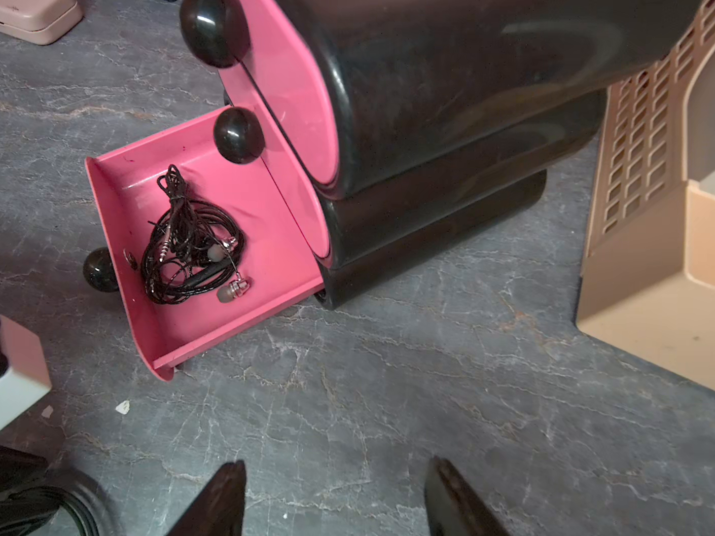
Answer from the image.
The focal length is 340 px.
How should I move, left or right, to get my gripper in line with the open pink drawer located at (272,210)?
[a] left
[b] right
a

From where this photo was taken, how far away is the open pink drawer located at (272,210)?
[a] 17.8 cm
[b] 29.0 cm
b

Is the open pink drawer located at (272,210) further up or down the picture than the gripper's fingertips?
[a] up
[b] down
a

